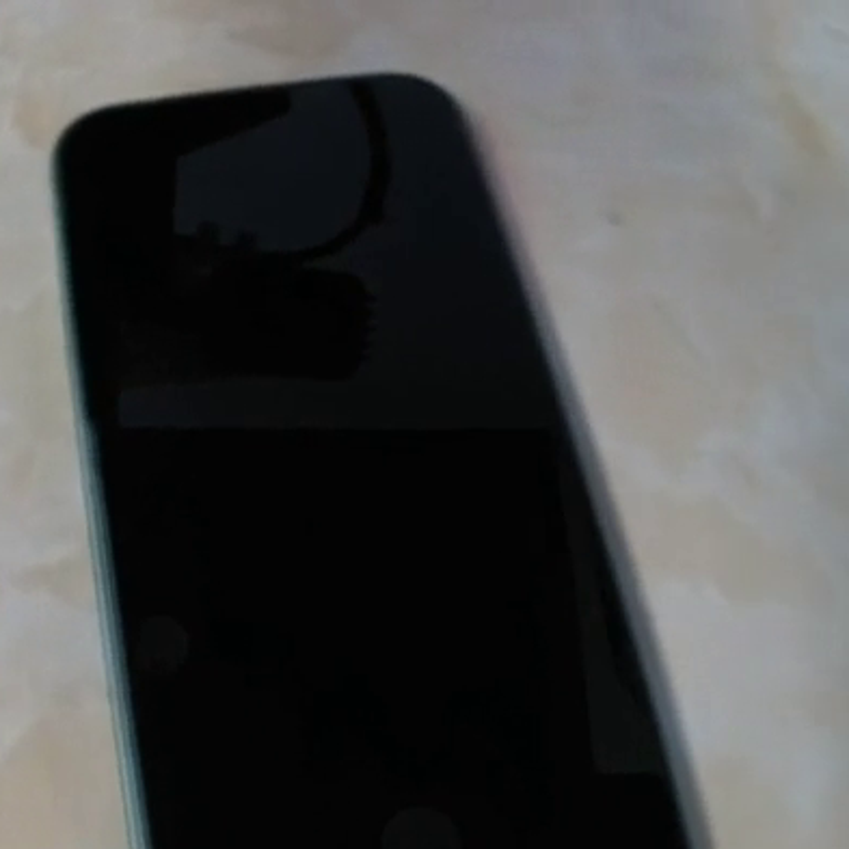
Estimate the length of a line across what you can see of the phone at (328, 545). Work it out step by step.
Real size ≈ 7.6 cm
Edges: (99, 584), (604, 500)
Size in the image = √((604 − 99)² + (584 − 500)²) = 512 px
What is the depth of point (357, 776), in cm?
13.9
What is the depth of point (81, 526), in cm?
16.1
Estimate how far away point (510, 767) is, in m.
0.140
